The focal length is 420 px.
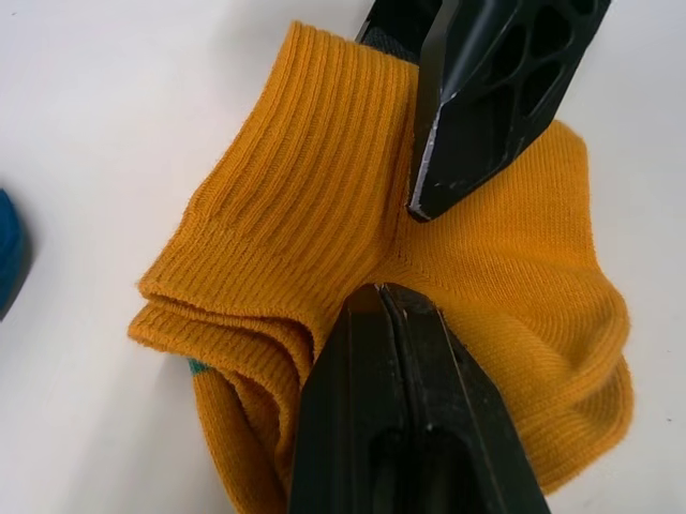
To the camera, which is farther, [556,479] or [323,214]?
[323,214]

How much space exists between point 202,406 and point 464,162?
71 mm

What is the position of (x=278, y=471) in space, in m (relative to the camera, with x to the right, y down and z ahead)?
(-0.012, 0.042, 0.081)

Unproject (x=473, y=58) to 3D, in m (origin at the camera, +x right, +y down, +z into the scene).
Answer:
(0.023, -0.034, 0.071)

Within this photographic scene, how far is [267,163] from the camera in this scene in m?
0.087

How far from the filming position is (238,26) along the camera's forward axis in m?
0.155

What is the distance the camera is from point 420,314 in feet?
0.246

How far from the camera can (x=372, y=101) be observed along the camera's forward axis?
98 millimetres

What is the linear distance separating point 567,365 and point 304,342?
0.169 ft

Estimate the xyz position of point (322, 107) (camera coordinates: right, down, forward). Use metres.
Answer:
(-0.004, -0.033, 0.095)

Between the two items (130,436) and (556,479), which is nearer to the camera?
(556,479)

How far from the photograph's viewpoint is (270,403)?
0.079 metres

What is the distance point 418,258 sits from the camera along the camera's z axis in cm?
10.5

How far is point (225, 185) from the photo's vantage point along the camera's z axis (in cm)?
8.2

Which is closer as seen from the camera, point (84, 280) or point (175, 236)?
point (175, 236)

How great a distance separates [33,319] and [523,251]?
0.408 feet

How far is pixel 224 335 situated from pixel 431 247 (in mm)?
55

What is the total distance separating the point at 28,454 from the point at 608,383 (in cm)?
12.4

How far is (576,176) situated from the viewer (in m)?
0.107

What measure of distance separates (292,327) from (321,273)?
1.5cm

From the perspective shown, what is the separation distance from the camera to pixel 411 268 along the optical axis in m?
0.105
